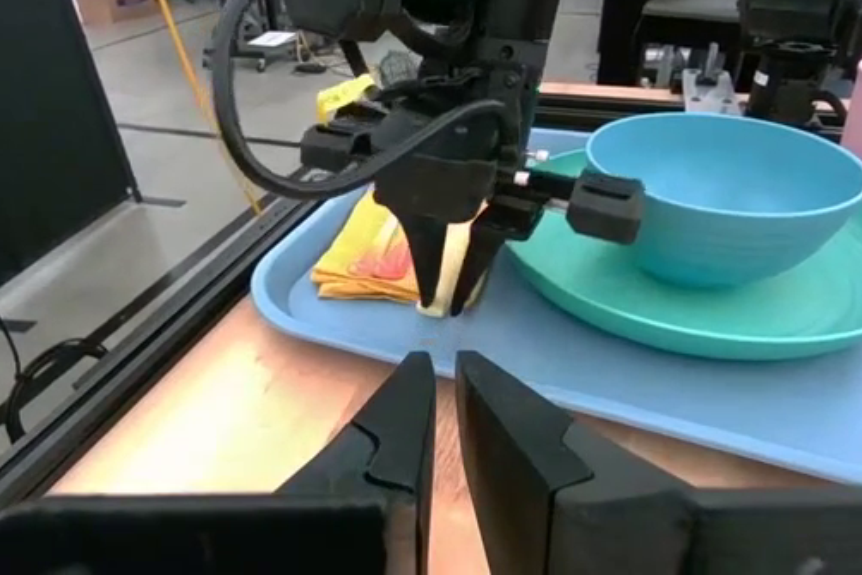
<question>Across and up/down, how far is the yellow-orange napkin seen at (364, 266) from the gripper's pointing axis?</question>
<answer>It's 2.5 cm left and 7.2 cm down.</answer>
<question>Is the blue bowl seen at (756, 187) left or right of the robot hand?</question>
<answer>Right for the blue bowl seen at (756, 187).</answer>
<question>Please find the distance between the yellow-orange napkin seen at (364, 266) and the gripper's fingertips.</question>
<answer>Roughly 27.6 cm.</answer>
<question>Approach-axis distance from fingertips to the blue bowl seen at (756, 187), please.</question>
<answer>Looks like 26.3 cm.</answer>
